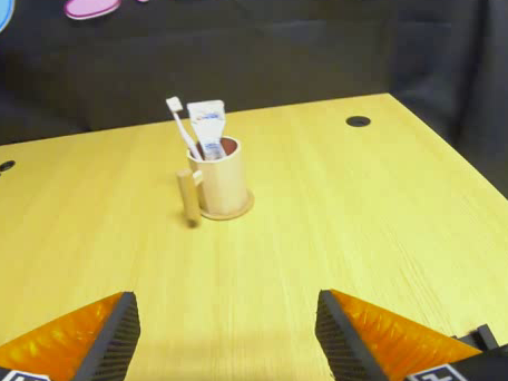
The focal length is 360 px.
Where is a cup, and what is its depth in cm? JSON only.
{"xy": [216, 197], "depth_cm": 50.9}
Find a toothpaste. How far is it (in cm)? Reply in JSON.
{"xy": [212, 144], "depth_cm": 47.7}
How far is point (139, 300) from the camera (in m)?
0.392
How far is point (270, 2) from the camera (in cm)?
67.9
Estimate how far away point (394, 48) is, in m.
0.747
